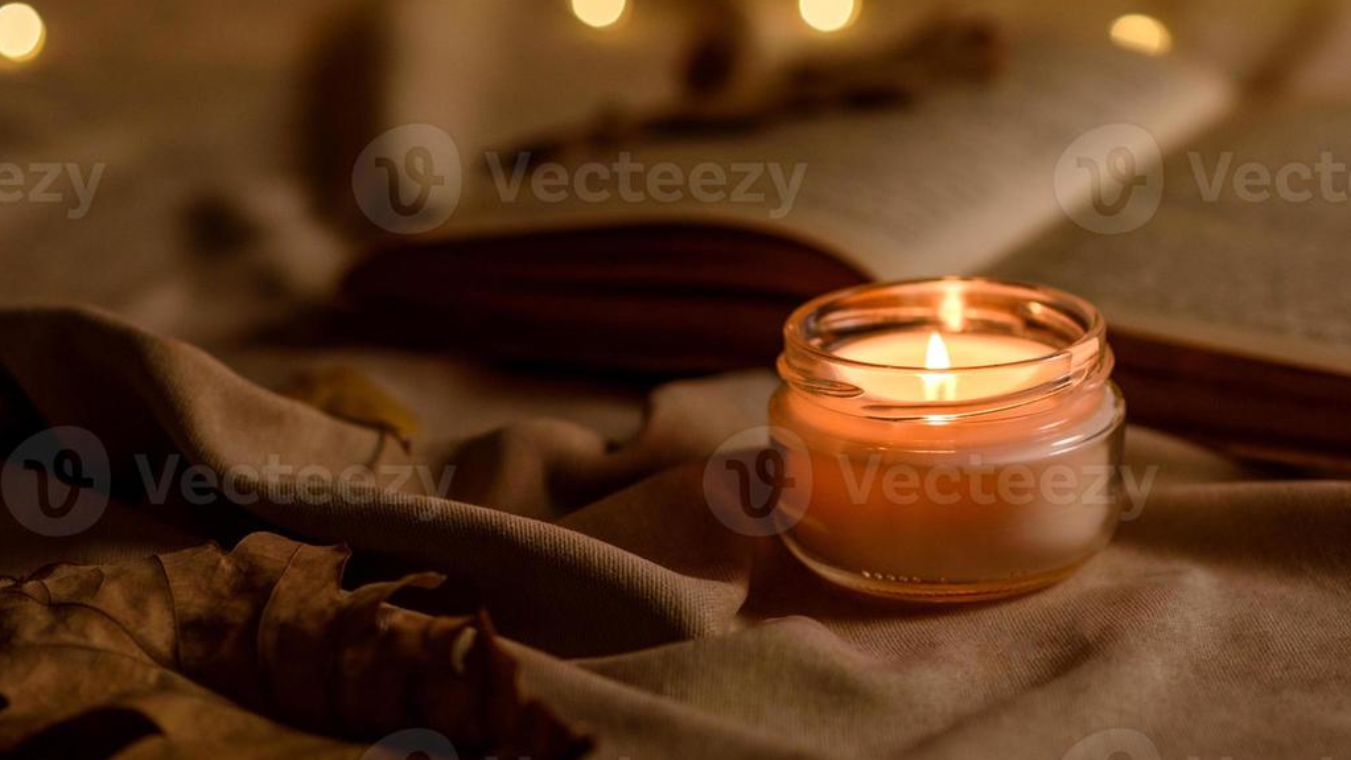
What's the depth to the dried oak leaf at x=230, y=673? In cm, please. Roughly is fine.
47 cm
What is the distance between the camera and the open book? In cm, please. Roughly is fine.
63 cm
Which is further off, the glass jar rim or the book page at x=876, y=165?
the book page
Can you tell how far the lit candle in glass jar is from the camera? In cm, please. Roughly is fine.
50 cm
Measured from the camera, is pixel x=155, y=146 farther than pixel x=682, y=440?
yes
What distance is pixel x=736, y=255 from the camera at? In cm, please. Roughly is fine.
59 cm
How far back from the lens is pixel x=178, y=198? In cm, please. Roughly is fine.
71 cm
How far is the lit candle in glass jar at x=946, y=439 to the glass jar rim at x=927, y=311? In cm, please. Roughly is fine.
6 cm
